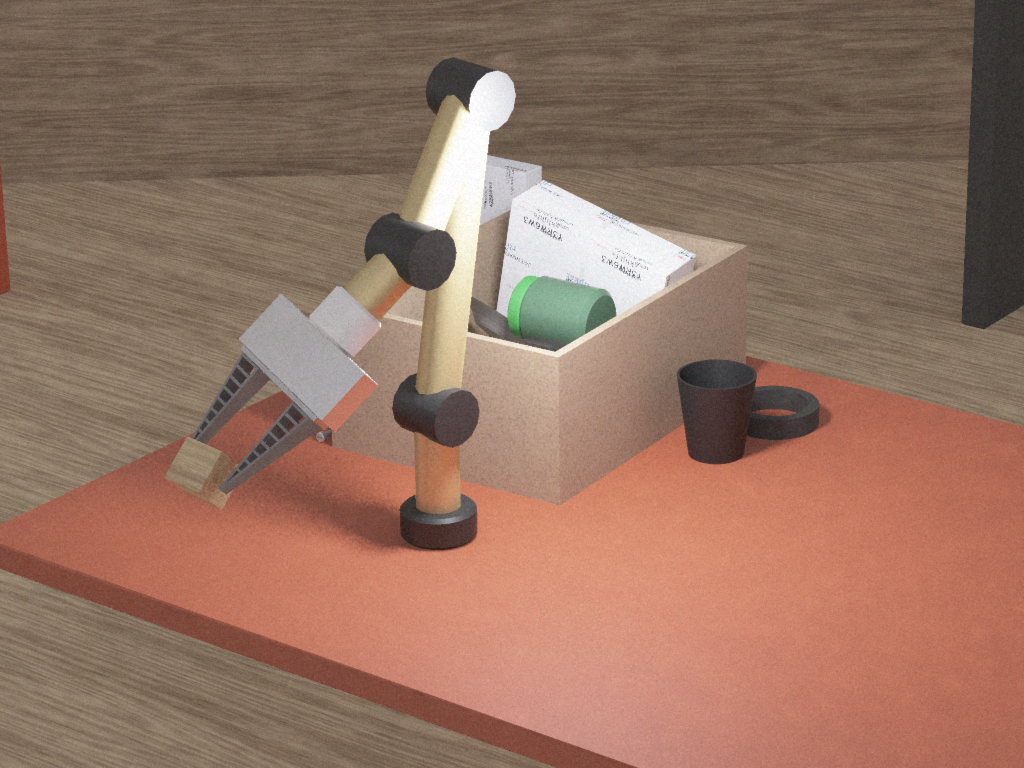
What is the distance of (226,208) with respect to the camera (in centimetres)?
623.6

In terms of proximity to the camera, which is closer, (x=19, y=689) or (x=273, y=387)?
(x=19, y=689)

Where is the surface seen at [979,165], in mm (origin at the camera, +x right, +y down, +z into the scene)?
(807, -377, 5468)

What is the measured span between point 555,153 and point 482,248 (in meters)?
2.753

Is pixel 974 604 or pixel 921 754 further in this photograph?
pixel 974 604

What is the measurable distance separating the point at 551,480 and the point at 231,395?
0.437 metres

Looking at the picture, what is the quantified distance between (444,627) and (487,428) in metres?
0.343

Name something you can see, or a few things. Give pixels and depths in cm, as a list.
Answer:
- jar [557, 310]: 341.7 cm
- cup [716, 408]: 342.4 cm

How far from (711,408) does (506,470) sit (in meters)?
0.234

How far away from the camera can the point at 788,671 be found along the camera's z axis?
9.868 feet

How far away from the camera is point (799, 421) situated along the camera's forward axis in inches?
138.49

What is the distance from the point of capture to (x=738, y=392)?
342.0 centimetres

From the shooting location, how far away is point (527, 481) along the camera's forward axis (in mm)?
3380

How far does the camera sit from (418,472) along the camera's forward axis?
326.1 centimetres

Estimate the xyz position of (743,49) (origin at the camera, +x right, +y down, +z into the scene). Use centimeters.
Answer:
(46.4, -67.0, 634.3)

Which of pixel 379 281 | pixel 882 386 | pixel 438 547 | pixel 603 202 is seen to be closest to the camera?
pixel 379 281

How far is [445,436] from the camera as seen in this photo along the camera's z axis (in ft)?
10.567

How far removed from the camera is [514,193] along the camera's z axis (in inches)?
150.58
